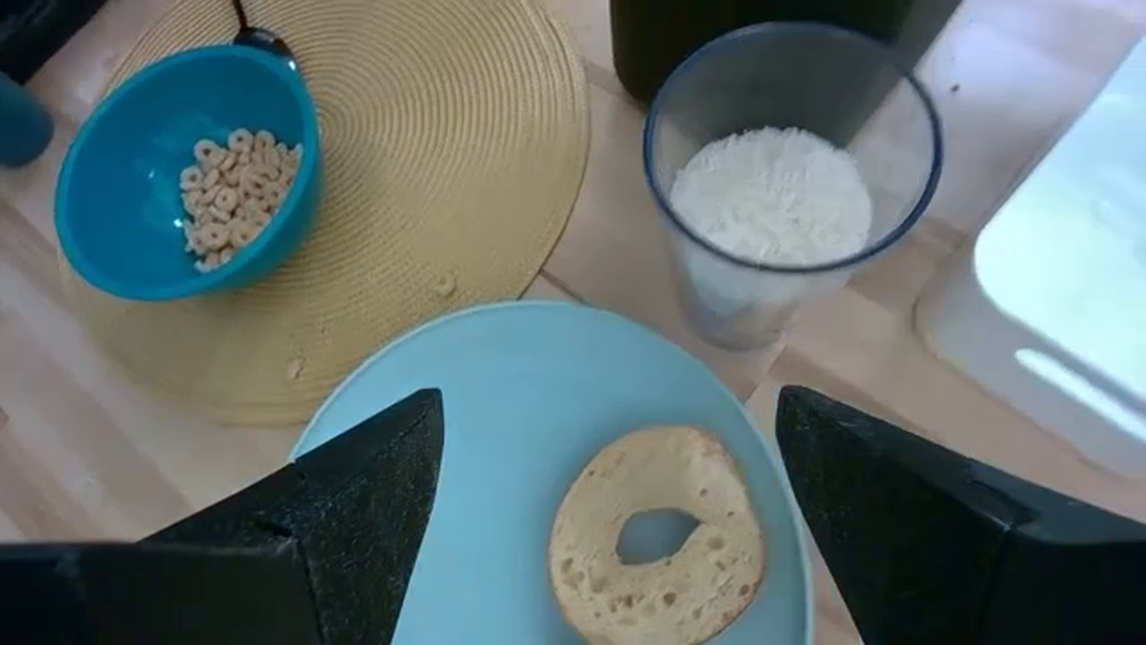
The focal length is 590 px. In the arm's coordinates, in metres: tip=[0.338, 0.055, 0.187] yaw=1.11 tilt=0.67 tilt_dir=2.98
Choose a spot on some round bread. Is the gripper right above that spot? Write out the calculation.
Round bread: at (667, 601)
Where the gripper would land: (675, 460)
Offset right in the image ≈ -0.006 m
Offset up in the image ≈ -0.061 m
Image right, in the arm's axes = (cos(yaw), sin(yaw)) = (cos(1.11), sin(1.11)) = (0.445, 0.896)
Image up, in the arm's axes = (-sin(yaw), cos(yaw)) = (-0.896, 0.445)
Move = offset right * image right + offset up * image up = -0.006 * (0.445, 0.896) + (-0.061) * (-0.896, 0.445) = (0.052, -0.033) m
New position = tip + move = (0.338, 0.055) + (0.052, -0.033) = (0.390, 0.022) m
Length of the move = sqrt(0.052^2 + (-0.033)^2) = 0.062 m
Lined up (within 0.02 m)? 0.062 >= 0.02, so no
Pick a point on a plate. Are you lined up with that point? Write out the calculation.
Plate: at (555, 375)
Where the gripper would land: (675, 460)
Offset right in the image ≈ -0.063 m
Offset up in the image ≈ 0.046 m
Image right, in the arm's axes = (cos(yaw), sin(yaw)) = (cos(1.11), sin(1.11)) = (0.445, 0.896)
Image up, in the arm's axes = (-sin(yaw), cos(yaw)) = (-0.896, 0.445)
Move = offset right * image right + offset up * image up = -0.063 * (0.445, 0.896) + 0.046 * (-0.896, 0.445) = (-0.069, -0.036) m
New position = tip + move = (0.338, 0.055) + (-0.069, -0.036) = (0.269, 0.019) m
Length of the move = sqrt((-0.069)^2 + (-0.036)^2) = 0.078 m
Lined up (within 0.02 m)? 0.078 >= 0.02, so no
